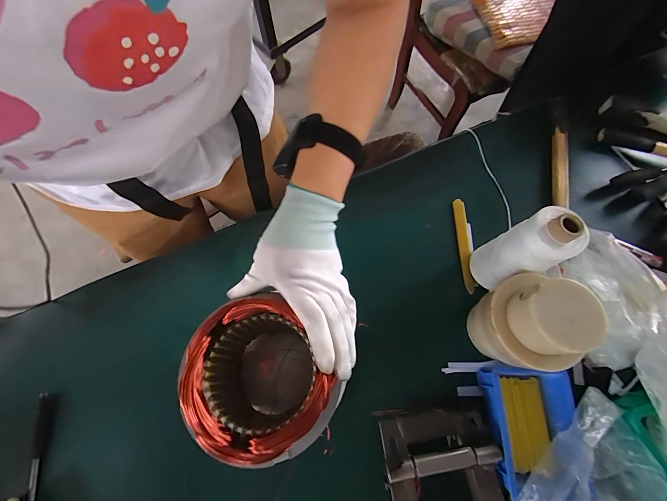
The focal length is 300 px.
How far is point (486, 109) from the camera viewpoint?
1.376 meters

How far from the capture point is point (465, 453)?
1.183 feet

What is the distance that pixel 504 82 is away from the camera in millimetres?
1013

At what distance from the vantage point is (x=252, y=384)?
0.408m

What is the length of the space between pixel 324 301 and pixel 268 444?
130 millimetres

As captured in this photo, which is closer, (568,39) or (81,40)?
(81,40)

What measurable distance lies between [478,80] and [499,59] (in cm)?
8.0

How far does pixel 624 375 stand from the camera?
0.437 m

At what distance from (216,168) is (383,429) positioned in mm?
412

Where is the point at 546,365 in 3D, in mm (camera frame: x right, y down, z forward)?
(237, 128, 332)

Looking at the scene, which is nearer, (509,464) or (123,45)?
(123,45)

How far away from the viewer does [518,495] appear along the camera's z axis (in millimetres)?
339

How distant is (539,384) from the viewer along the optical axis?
1.369ft

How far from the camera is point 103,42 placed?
0.529 ft

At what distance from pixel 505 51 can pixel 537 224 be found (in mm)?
939

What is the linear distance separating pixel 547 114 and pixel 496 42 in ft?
1.975

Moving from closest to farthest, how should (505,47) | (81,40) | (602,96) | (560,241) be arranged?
(81,40) < (560,241) < (602,96) < (505,47)

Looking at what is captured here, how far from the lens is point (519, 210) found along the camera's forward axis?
523 mm

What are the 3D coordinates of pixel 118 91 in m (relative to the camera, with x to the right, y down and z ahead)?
(-0.141, -0.104, 0.195)

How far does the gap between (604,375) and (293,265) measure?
471 mm

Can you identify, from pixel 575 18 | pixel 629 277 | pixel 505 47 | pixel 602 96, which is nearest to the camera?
pixel 629 277

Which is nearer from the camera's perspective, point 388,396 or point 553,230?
point 553,230

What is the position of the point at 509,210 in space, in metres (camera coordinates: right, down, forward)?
(0.314, -0.070, 0.531)
